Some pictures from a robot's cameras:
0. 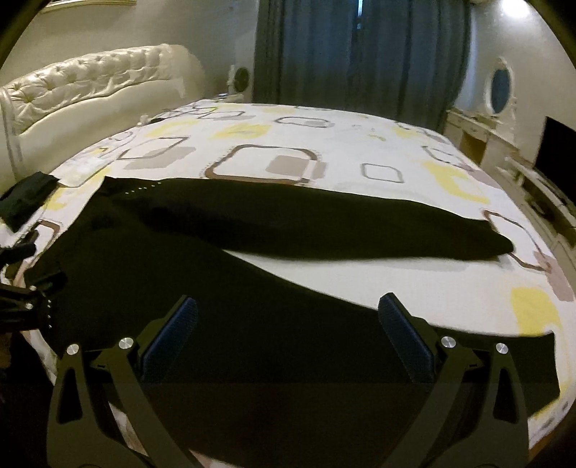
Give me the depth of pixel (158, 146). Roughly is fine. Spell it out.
six hundred fifty-seven millimetres
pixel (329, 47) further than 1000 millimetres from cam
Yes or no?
yes
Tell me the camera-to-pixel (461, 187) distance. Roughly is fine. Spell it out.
five hundred seventeen millimetres
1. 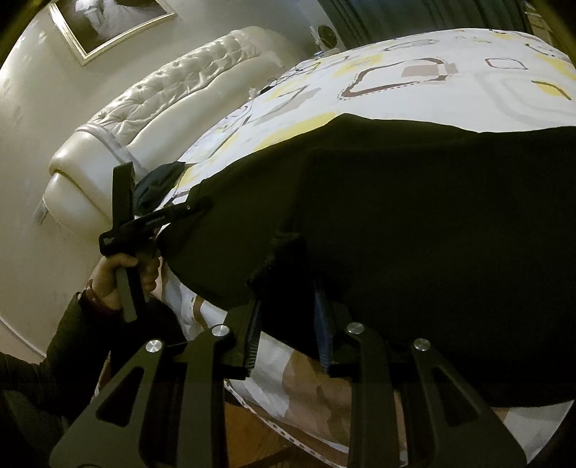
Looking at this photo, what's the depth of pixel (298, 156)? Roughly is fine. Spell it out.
two hundred forty-six millimetres
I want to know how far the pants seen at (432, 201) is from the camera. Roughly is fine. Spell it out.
one hundred twenty-two millimetres
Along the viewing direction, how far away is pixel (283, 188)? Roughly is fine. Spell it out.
two hundred twenty-four millimetres
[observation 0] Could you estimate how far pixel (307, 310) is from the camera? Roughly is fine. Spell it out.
two hundred thirteen millimetres
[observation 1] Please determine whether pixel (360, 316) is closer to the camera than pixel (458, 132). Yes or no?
yes
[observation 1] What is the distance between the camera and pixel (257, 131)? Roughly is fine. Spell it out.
five hundred fifty-four millimetres
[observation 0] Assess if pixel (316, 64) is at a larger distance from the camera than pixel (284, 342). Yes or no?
yes
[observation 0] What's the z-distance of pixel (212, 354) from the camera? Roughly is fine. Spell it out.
one hundred sixty-seven millimetres
